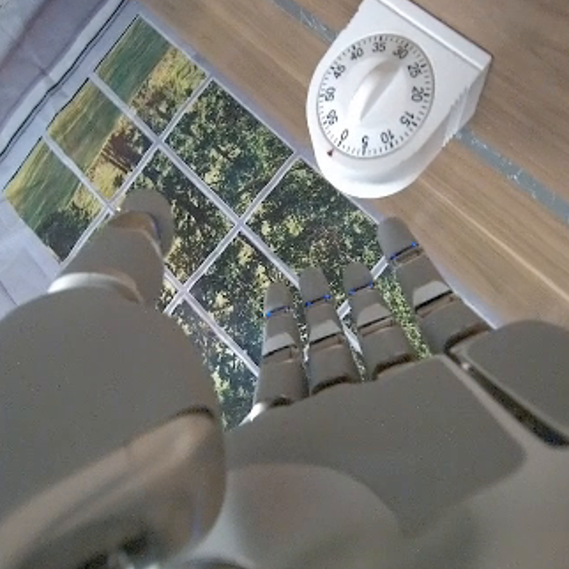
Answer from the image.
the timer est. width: 0.086 m
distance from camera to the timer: 0.218 m
